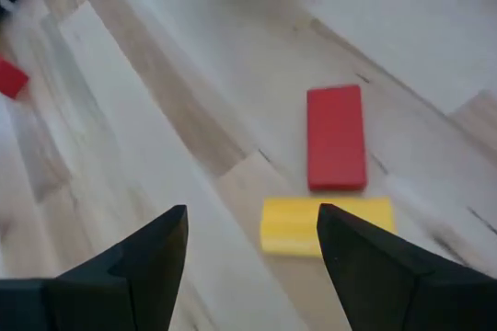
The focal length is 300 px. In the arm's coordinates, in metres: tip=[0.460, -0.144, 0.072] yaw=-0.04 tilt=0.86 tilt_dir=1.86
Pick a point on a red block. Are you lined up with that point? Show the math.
Red block: at (337, 168)
Spot straight below the gripper: (278, 240)
Offset right in the picture ≈ 0.033 m
Offset up in the picture ≈ 0.036 m
Picture right, in the arm's axes = (cos(yaw), sin(yaw)) = (cos(-0.04), sin(-0.04)) = (0.999, -0.040)
Picture up, in the arm's axes = (-sin(yaw), cos(yaw)) = (0.040, 0.999)
Move = offset right * picture right + offset up * picture up = 0.033 * (0.999, -0.040) + 0.036 * (0.040, 0.999) = (0.034, 0.035) m
Target = tip + move = (0.460, -0.144) + (0.034, 0.035) = (0.494, -0.109) m
Length of the move = sqrt(0.034^2 + 0.035^2) = 0.049 m
Lined up (within 0.02 m)? 0.049 >= 0.02, so no
